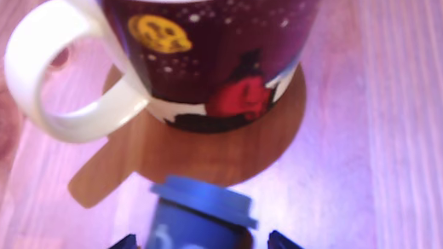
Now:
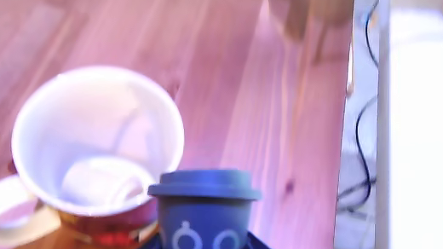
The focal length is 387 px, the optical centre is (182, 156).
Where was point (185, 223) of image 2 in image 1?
moved
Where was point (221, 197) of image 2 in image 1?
moved
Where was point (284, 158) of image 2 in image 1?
out of view
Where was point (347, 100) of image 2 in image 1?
out of view
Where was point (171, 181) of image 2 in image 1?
moved
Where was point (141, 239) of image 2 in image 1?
[274, 103]
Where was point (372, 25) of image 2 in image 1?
out of view
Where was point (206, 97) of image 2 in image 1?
out of view
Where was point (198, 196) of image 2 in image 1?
moved
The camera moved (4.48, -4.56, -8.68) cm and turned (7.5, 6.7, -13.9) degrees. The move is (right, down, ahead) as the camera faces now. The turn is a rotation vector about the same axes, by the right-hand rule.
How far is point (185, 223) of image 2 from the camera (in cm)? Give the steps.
Match in image 1: it moved, so can't triangulate
Depth ≈ 10.6 cm
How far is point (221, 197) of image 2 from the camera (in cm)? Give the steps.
Match in image 1: it moved, so can't triangulate
Depth ≈ 10.3 cm
